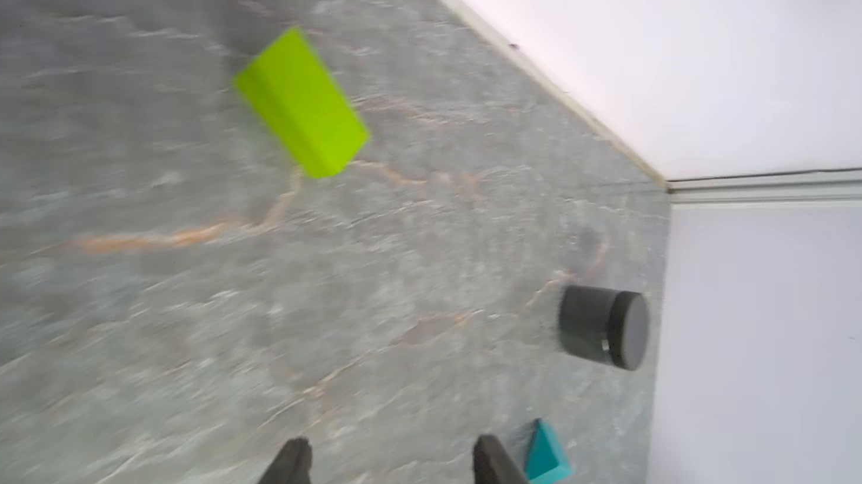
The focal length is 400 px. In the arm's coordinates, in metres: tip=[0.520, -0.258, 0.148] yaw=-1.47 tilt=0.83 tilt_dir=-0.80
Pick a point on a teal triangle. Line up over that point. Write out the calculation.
Teal triangle: pixel (546, 469)
Spot straight below the gripper: (214, 349)
Offset right in the picture ≈ 0.274 m
Offset up in the picture ≈ -0.142 m
Picture right, in the arm's axes = (cos(yaw), sin(yaw)) = (cos(-1.47), sin(-1.47)) = (0.101, -0.995)
Picture up, in the arm's axes = (-sin(yaw), cos(yaw)) = (0.995, 0.101)
Move = offset right × picture right + offset up × picture up = 0.274 × (0.101, -0.995) + (-0.142) × (0.995, 0.101) = (-0.114, -0.287) m
Target = tip + move = (0.520, -0.258) + (-0.114, -0.287) = (0.406, -0.545) m
Length of the move = √((-0.114)² + (-0.287)²) = 0.309 m
Lined up before the move (within 0.02 m)? 0.309 ≥ 0.02, so no
